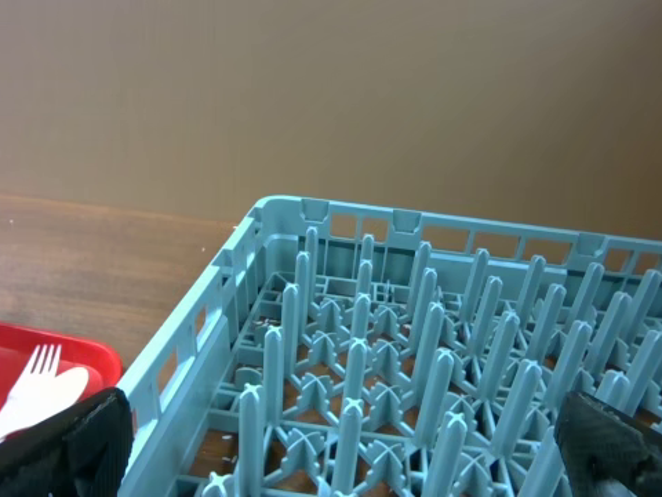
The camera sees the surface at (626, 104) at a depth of five hundred ten millimetres.
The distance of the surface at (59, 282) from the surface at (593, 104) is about six hundred twenty-eight millimetres.
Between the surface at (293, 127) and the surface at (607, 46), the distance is three hundred seventy-six millimetres.
